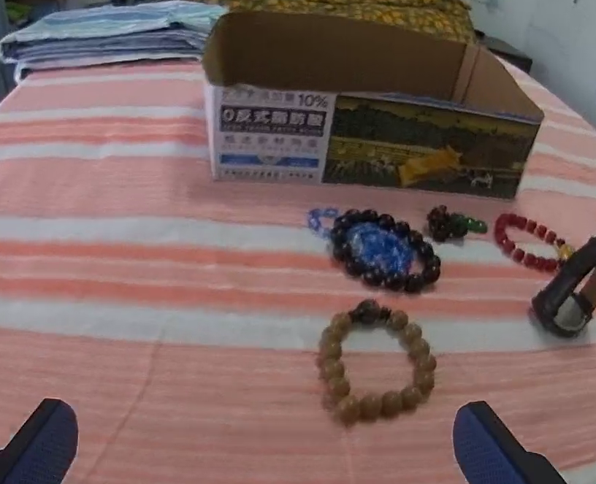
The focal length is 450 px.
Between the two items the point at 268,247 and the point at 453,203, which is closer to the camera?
the point at 268,247

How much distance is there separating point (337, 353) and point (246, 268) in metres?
0.084

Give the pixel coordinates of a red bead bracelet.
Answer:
(530, 241)

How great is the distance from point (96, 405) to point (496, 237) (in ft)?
1.002

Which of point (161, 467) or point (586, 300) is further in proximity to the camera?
point (586, 300)

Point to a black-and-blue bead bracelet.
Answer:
(384, 250)

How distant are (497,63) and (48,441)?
504 millimetres

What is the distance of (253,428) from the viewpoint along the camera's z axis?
0.645 feet

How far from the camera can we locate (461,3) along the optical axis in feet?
7.365

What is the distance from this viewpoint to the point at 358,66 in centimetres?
49.2

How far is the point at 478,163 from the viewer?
14.19 inches

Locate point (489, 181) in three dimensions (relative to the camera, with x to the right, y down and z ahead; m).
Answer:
(0.170, -0.055, 0.373)

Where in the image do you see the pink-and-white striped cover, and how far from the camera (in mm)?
(136,347), 222 mm

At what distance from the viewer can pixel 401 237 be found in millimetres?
314

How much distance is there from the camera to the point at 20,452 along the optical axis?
71 millimetres

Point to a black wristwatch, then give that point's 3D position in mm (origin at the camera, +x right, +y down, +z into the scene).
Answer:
(575, 285), at (181, 24, 252)

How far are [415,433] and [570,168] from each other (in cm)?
42.2

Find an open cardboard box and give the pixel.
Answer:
(369, 135)

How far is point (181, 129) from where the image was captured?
414mm

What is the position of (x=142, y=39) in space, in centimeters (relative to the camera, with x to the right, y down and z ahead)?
(-20.6, -28.2, 54.8)

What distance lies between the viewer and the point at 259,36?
0.460 m

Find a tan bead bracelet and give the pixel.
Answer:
(375, 363)

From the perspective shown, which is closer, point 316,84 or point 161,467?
point 161,467
